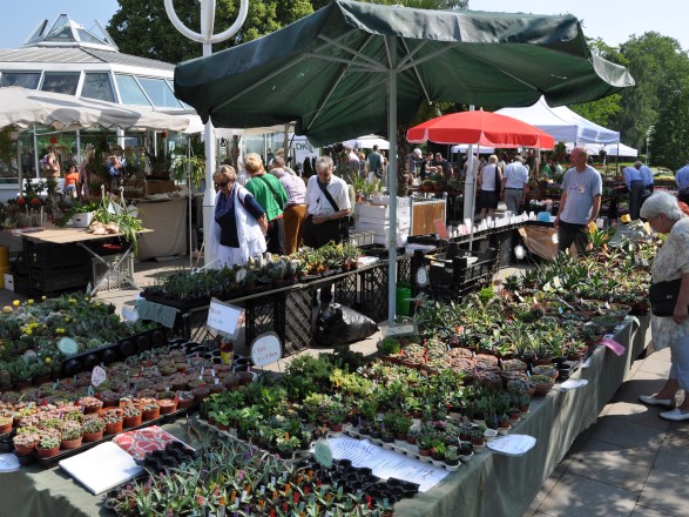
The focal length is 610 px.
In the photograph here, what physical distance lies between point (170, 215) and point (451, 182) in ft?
24.7

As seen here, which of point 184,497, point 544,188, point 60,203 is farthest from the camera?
point 544,188

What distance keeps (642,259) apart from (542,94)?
2669 millimetres

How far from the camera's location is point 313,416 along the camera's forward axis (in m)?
3.05

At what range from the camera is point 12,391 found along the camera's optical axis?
3.47m

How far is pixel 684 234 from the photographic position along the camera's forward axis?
4142 millimetres

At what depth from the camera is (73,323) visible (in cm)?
443

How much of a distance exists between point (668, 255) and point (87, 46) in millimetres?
18246

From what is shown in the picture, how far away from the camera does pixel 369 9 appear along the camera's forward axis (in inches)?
112

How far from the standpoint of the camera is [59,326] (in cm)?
437

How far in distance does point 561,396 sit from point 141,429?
2.36 meters

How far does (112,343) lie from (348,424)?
6.17ft

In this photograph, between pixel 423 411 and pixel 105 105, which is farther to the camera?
pixel 105 105

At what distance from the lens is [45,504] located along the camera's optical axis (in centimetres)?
247

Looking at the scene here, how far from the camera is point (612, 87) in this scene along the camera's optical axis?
14.4 feet

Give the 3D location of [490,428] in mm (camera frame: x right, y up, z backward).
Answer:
(718, -837, -2992)

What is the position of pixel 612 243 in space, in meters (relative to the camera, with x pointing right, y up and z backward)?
(3.29, 0.18, -7.45)

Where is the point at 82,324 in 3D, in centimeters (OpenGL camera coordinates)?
(-187, -47, -435)

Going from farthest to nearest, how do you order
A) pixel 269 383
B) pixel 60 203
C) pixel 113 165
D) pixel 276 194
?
pixel 113 165
pixel 60 203
pixel 276 194
pixel 269 383

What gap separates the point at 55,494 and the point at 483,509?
5.97 ft

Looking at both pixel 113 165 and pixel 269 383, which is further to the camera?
pixel 113 165

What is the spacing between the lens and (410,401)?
3247 millimetres

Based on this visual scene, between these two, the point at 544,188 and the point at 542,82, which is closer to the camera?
the point at 542,82
